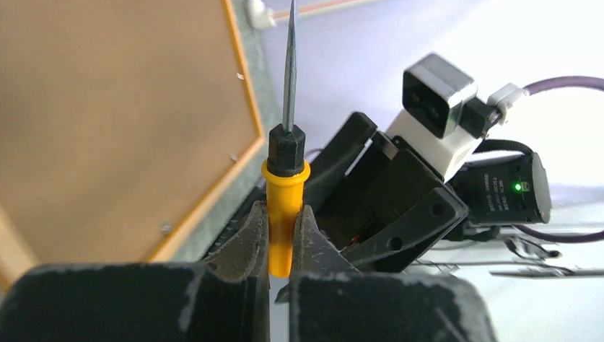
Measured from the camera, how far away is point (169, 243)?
0.329m

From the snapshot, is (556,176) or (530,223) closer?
(530,223)

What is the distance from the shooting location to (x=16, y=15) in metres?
0.211

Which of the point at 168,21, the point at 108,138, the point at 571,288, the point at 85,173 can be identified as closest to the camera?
the point at 85,173

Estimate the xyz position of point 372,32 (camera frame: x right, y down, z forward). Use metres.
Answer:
(0.154, -0.303, 0.680)

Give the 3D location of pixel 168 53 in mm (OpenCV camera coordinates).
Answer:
(-155, -137, 359)

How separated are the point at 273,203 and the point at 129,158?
22.8 centimetres

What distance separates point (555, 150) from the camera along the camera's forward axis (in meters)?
0.715

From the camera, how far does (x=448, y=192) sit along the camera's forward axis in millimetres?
197

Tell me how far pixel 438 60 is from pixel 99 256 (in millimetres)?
295

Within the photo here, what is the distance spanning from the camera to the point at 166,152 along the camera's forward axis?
343 mm

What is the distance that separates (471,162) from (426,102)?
0.320 feet

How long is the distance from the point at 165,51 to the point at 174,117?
0.245 feet

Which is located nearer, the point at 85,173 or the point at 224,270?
the point at 224,270

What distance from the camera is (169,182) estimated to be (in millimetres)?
346

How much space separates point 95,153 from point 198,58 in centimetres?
21.8

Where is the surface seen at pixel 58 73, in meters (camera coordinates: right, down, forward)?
(-0.184, -0.073, 0.232)

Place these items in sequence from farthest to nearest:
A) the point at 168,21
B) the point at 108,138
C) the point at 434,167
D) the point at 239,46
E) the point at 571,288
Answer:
the point at 571,288
the point at 239,46
the point at 168,21
the point at 108,138
the point at 434,167

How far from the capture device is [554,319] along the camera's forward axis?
91.4 cm

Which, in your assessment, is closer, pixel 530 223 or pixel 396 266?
pixel 396 266

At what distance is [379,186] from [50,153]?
0.788 ft

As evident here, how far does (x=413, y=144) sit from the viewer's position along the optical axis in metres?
0.224

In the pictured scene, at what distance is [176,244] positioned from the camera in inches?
13.41
